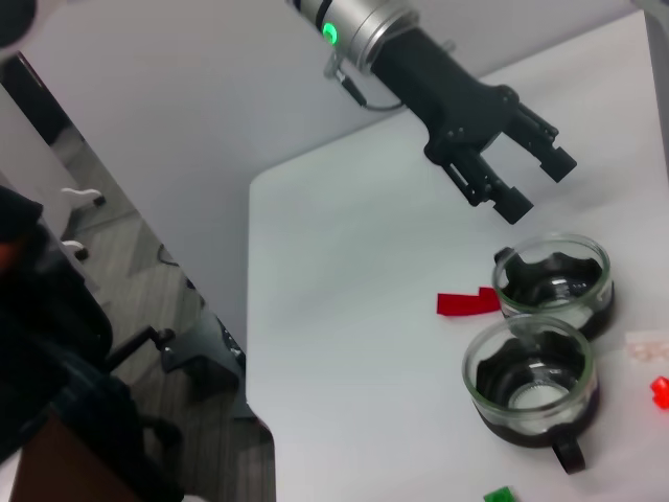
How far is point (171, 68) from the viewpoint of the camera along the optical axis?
73.3cm

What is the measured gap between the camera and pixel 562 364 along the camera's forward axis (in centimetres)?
40.1

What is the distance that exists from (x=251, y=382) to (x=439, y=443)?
18.5 centimetres

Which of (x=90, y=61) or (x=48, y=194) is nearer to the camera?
(x=90, y=61)

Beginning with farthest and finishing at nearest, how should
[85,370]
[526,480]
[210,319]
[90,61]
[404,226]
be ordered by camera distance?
[210,319]
[85,370]
[90,61]
[404,226]
[526,480]

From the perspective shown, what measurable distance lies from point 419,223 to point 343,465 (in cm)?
25.4

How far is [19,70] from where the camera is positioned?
334.7cm

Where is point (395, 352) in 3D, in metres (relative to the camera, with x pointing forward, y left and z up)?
(0.494, -0.043, -0.077)

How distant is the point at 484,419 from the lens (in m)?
0.390

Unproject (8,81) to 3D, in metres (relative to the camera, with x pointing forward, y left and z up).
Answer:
(3.325, 1.728, 0.902)

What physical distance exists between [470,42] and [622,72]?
0.595 feet

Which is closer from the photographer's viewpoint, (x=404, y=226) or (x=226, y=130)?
(x=404, y=226)

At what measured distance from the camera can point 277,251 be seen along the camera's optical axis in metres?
0.671

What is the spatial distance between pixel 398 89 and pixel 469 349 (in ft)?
0.645

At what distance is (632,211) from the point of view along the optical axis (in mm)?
504

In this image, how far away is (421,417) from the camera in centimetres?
43.9

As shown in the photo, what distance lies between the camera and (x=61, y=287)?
139.4 centimetres

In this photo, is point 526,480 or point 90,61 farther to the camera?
point 90,61

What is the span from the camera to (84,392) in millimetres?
1213

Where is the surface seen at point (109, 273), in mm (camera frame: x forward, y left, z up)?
(2589, 942, -78)

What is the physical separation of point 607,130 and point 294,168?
0.367 m

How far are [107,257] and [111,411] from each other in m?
1.556

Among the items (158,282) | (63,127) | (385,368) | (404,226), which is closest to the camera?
(385,368)
